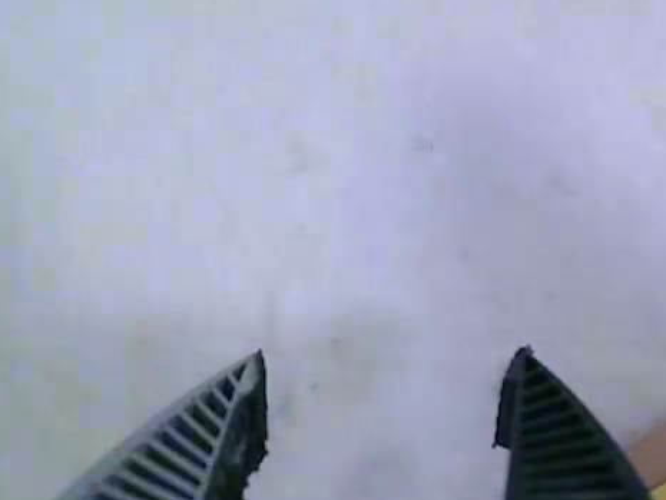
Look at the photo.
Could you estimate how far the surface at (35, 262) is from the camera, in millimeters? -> 185 mm
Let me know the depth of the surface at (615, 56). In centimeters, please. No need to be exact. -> 20 cm
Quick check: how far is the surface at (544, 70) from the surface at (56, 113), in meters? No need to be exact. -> 0.15 m
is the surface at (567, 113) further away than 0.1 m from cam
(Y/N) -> Y
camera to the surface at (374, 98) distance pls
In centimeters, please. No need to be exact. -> 20 cm
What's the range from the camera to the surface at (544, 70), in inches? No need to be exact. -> 8 in
